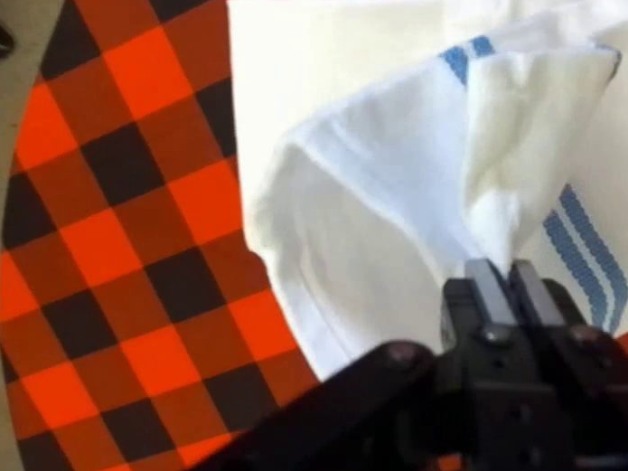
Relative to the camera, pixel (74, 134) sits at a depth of 0.409 m.
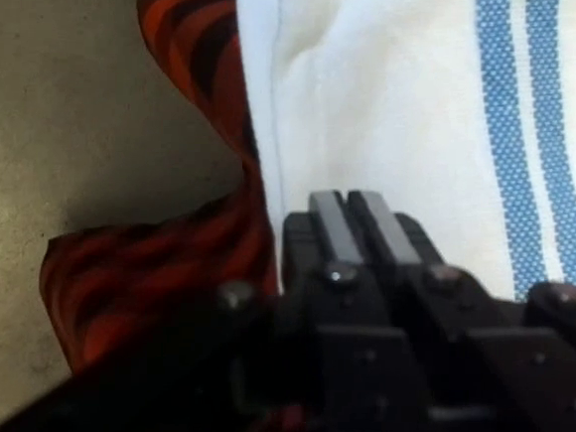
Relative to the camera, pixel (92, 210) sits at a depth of 0.907 m.
